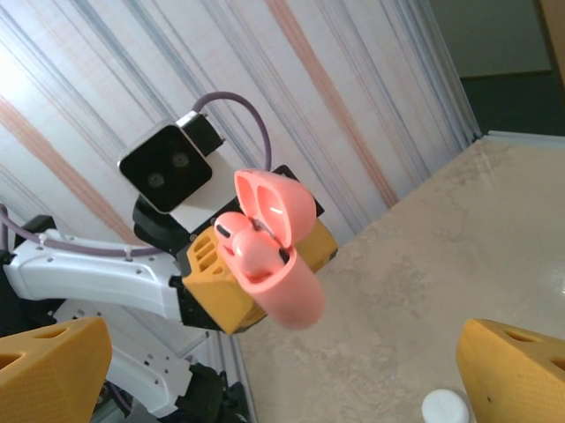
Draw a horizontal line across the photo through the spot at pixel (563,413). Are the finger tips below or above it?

In the photo, the finger tips are above the spot at pixel (563,413).

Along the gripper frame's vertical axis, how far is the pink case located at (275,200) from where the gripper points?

The gripper should go 0.03 metres up.

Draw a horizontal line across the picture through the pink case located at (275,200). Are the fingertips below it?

Yes.

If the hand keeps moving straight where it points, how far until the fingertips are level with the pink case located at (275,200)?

I'd say 0.03 metres.

